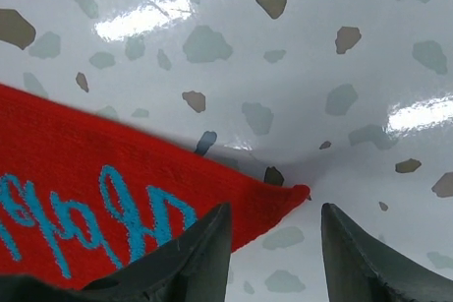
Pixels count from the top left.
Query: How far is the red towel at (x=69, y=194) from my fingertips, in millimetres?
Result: 107 mm
